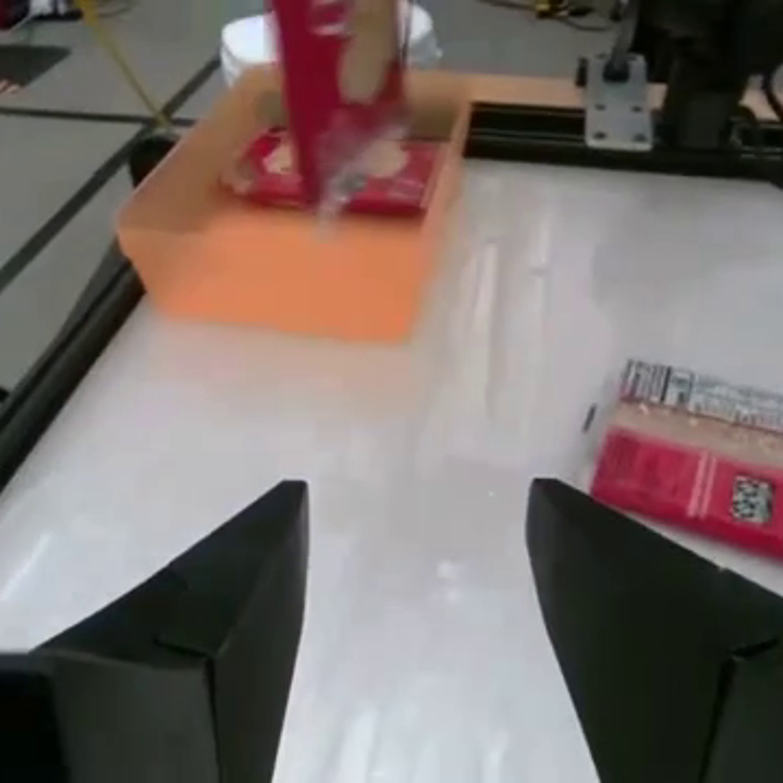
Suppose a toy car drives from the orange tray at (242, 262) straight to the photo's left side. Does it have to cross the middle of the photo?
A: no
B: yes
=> A
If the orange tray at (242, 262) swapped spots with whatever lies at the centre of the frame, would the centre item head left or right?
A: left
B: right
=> A
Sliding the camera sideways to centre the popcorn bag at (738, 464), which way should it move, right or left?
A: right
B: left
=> A
